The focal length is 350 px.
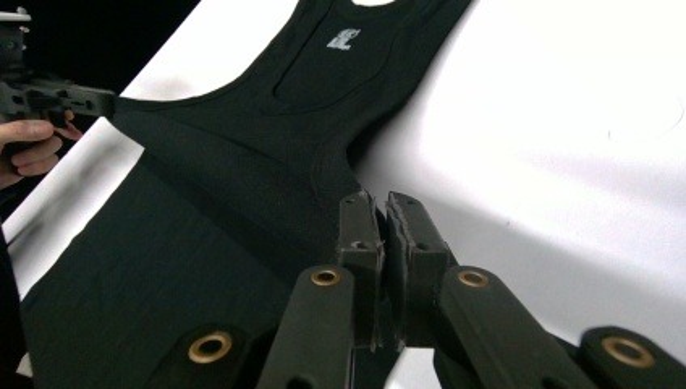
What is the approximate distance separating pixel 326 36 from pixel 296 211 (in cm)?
19.6

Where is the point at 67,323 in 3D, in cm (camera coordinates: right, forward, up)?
(-23.3, 29.5, -10.9)

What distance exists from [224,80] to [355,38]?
17.0cm

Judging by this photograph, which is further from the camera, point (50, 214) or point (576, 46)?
point (50, 214)

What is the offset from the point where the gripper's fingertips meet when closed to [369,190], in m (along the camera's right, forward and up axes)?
(0.007, 0.098, 0.009)

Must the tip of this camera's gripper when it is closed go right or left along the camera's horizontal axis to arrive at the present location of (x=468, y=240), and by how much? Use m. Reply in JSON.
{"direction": "right", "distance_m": 0.050}

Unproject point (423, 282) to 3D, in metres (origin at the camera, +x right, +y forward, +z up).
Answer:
(0.017, 0.075, -0.019)

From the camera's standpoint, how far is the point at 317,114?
0.26 metres

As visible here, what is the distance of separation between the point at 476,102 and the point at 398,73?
6.1 cm

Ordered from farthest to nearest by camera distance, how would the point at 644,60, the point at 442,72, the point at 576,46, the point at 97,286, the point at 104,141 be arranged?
the point at 104,141, the point at 97,286, the point at 442,72, the point at 576,46, the point at 644,60

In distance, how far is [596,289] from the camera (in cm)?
13.2

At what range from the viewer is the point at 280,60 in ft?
1.11

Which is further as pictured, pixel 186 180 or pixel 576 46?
pixel 186 180

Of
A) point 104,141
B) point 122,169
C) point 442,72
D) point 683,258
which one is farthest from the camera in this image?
point 104,141

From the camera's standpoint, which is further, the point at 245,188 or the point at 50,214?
the point at 50,214

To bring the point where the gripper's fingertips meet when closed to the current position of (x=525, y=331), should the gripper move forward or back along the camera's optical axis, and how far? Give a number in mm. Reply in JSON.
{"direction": "back", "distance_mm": 58}

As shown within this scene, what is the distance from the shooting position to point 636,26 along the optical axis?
178 mm

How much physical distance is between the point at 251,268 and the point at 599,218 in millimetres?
183

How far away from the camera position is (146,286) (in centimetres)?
26.8

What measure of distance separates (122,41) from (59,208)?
33.0 centimetres

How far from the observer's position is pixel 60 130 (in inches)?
15.43

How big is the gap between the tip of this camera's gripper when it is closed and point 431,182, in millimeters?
90

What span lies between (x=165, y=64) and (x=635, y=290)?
23.01 inches

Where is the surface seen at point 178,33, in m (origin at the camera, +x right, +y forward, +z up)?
(-0.264, 0.564, 0.260)

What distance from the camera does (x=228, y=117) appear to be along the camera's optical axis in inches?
12.52

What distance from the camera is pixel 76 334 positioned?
28.1 cm

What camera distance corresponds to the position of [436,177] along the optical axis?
0.629 ft
